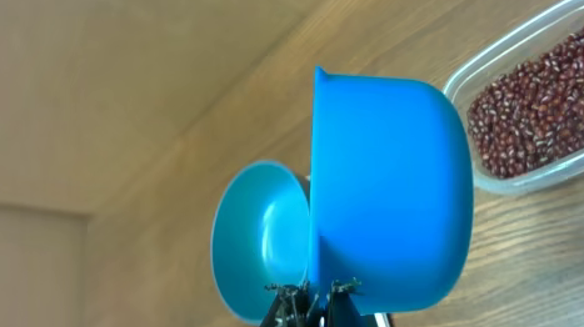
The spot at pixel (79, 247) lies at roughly 109.5 centimeters from the camera.
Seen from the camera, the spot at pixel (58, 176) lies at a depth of 89.6 centimeters.
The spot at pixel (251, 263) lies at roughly 49.7 centimeters from the camera.
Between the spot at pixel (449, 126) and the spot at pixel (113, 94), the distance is 69.1 centimeters.
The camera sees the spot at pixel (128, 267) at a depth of 87.7 centimeters.
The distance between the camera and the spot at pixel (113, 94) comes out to 69.8 centimeters.
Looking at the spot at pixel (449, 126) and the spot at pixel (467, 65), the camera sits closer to the spot at pixel (449, 126).
